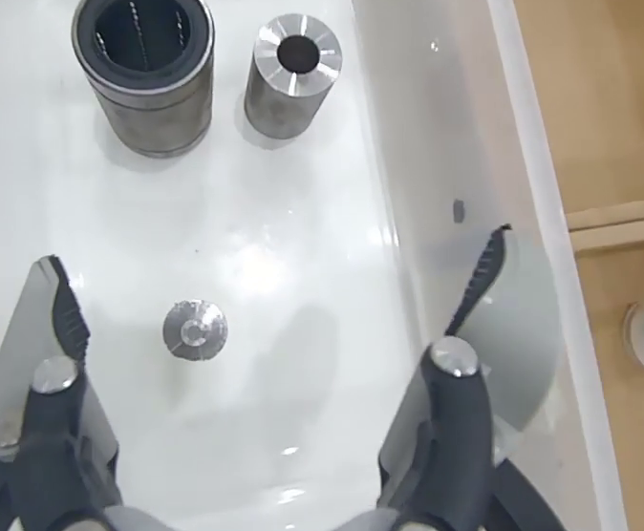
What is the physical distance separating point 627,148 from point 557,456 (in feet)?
0.68

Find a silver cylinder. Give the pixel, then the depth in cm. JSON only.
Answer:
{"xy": [294, 77], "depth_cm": 18.7}

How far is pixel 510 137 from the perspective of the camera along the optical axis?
0.16 m

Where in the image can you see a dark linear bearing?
[141,62]

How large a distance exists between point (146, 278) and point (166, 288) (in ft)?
0.04

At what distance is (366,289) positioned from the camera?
9.41 inches

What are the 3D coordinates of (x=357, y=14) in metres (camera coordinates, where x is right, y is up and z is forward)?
(0.019, 0.140, 0.250)

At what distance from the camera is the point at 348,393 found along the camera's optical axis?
0.23 metres

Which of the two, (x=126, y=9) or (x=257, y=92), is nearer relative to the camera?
(x=126, y=9)

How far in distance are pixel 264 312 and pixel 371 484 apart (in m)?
0.10

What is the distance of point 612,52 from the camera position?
0.29 m

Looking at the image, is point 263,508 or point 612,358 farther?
point 612,358

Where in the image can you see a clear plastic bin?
(290, 214)

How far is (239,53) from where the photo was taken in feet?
0.77

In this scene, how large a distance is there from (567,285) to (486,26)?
0.307ft

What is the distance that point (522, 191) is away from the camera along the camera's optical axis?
0.16 meters

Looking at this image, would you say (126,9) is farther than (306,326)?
No

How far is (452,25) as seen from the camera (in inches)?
7.08

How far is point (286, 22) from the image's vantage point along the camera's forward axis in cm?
18.8

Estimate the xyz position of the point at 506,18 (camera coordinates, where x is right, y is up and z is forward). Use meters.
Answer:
(0.064, 0.086, 0.159)
